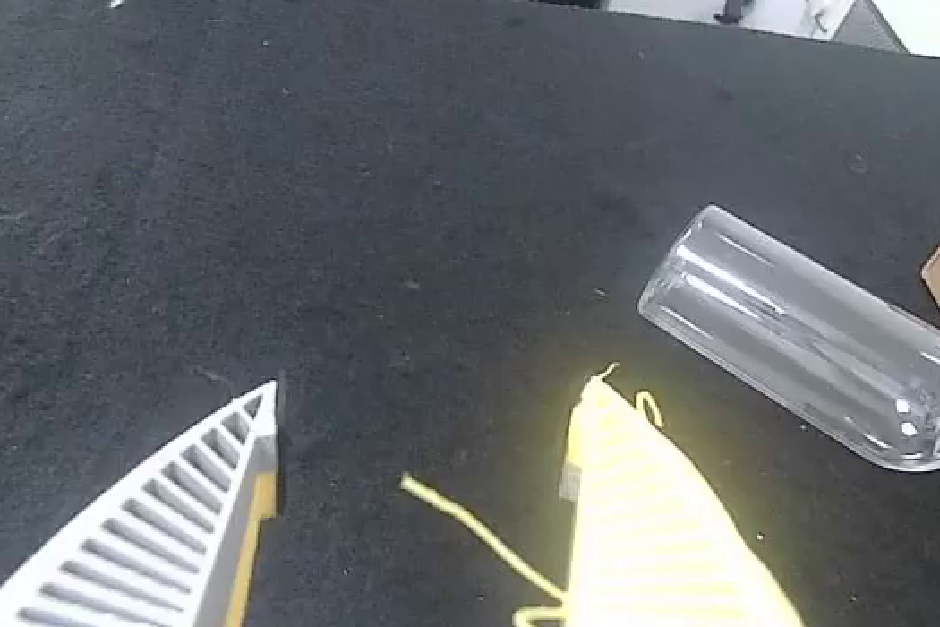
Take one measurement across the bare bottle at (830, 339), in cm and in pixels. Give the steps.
Actual size ≈ 4.2 cm
Opposite edges: (790, 410), (860, 287)
Size in pixels = √((860 - 790)² + (410 - 287)²) = 142 px
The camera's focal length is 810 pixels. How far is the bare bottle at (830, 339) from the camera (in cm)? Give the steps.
Depth = focal length × actual size / size in pixels = 810 × 4.2 / 142 = 24.0 cm
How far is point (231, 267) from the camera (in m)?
0.27
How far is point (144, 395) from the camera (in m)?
0.23
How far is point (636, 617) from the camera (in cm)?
8.6
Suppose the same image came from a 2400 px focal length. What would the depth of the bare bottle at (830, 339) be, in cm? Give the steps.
Depth = focal length × actual size / size in pixels = 2400 × 4.2 / 142 = 71.0 cm
